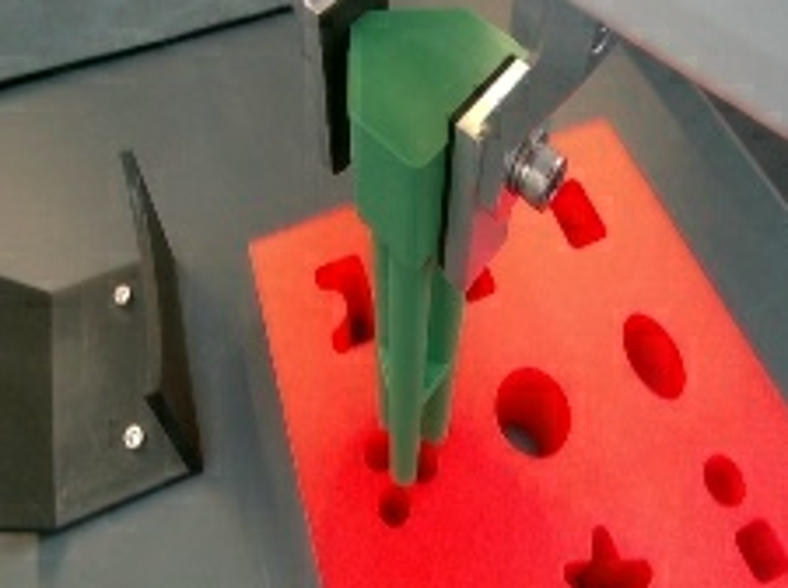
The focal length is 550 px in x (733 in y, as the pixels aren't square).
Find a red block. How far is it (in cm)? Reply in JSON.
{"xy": [618, 442], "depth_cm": 25.4}
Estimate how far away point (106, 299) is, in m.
0.338
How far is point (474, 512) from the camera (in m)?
0.241
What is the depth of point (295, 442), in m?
0.255
